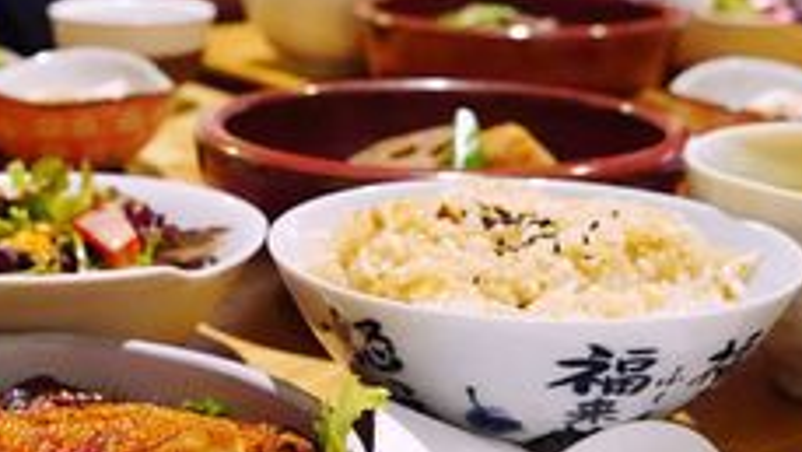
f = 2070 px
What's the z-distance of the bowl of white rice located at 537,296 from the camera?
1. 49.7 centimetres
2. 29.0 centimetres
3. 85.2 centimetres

1

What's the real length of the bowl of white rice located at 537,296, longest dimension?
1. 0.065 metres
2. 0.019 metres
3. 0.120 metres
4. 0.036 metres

3

